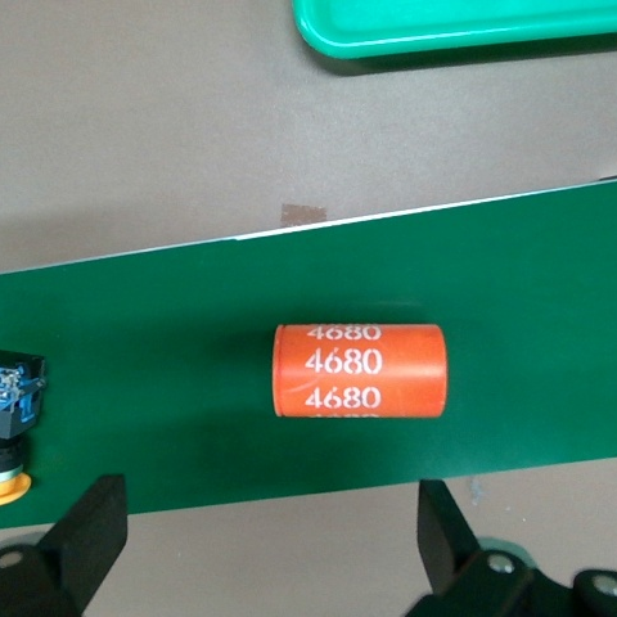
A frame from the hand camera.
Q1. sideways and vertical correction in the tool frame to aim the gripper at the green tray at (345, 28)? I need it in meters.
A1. 0.034 right, 0.213 up

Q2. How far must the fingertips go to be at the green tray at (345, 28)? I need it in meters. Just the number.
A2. 0.270

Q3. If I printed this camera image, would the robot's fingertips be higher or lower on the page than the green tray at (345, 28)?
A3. lower

